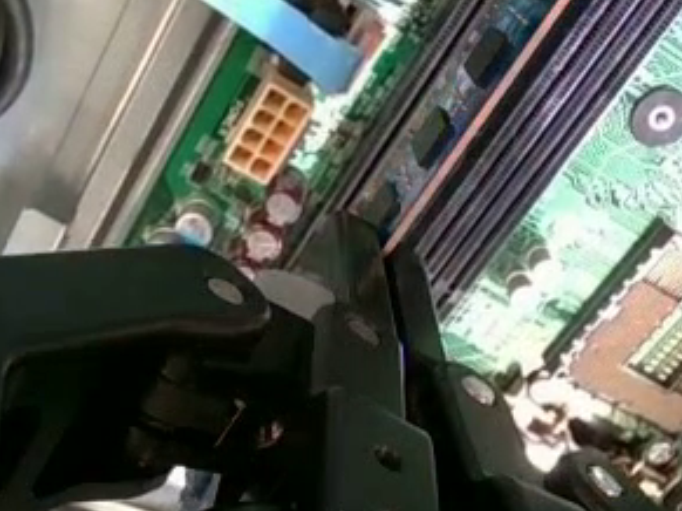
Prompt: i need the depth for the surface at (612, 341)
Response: 209 mm

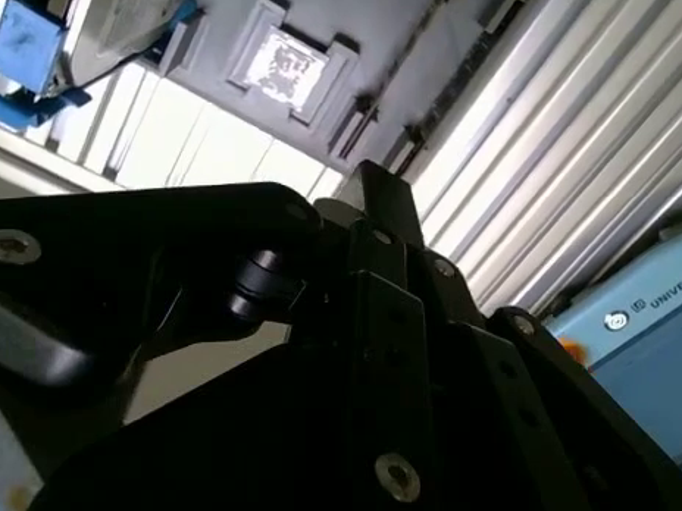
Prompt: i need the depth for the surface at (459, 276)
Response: 125 mm

